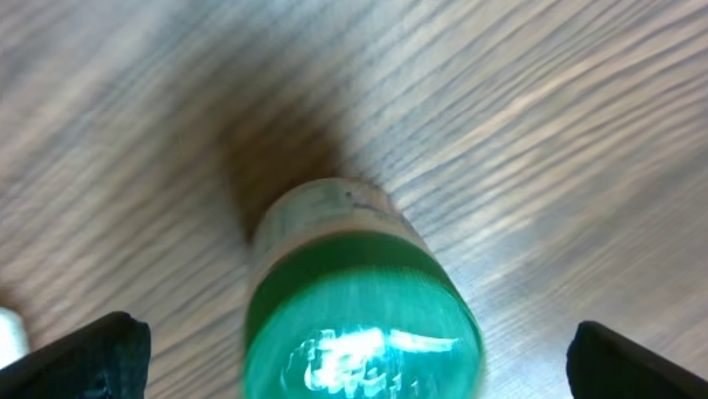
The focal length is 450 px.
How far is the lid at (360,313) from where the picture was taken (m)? 0.110 m
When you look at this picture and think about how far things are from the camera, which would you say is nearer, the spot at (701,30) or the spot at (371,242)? The spot at (371,242)
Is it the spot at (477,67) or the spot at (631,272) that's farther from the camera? The spot at (631,272)
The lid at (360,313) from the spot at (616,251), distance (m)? 0.171 m
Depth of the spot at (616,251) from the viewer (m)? 0.222 m
